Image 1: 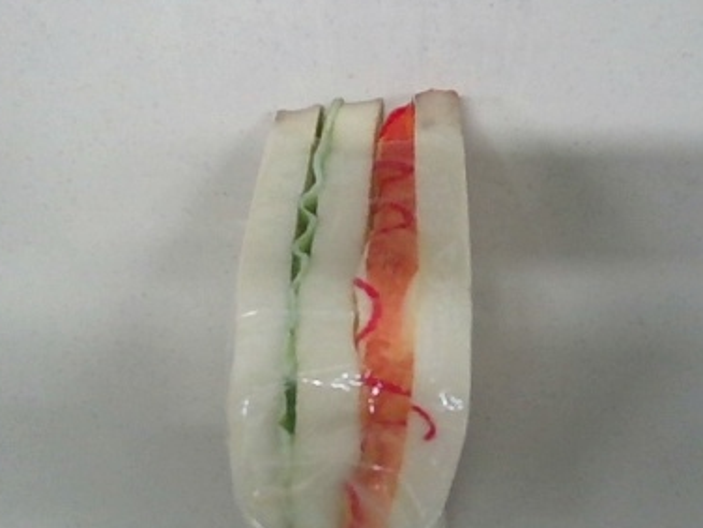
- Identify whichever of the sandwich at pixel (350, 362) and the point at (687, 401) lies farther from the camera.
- The point at (687, 401).
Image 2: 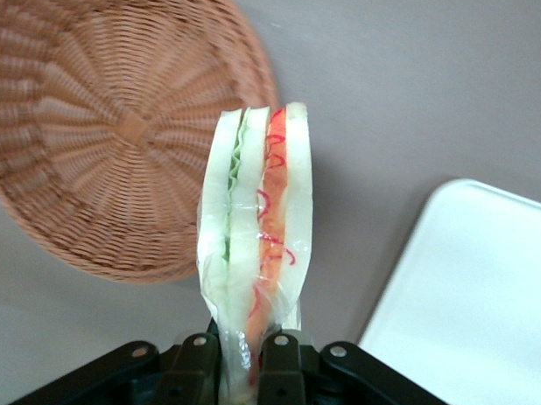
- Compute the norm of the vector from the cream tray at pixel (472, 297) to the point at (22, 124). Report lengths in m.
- 0.492 m.
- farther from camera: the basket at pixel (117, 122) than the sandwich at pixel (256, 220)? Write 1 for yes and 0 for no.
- 1
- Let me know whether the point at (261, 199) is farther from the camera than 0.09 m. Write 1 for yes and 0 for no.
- 1
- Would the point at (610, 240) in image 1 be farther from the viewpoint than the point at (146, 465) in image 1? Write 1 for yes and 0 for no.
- 0
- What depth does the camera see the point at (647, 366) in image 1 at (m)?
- 0.202 m.
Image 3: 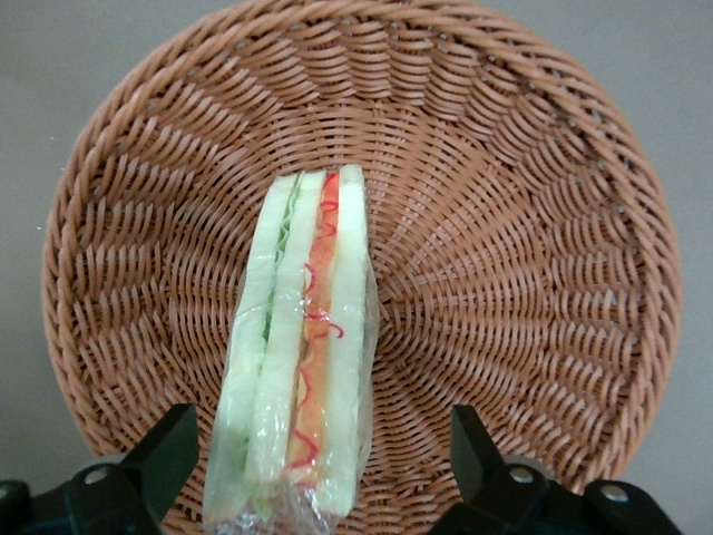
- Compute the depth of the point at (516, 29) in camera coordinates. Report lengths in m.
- 0.171 m.
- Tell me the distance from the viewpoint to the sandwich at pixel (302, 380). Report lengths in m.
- 0.150 m.
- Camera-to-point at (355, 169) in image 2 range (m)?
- 0.333 m.
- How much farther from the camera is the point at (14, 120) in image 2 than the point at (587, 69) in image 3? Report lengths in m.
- 0.112 m.
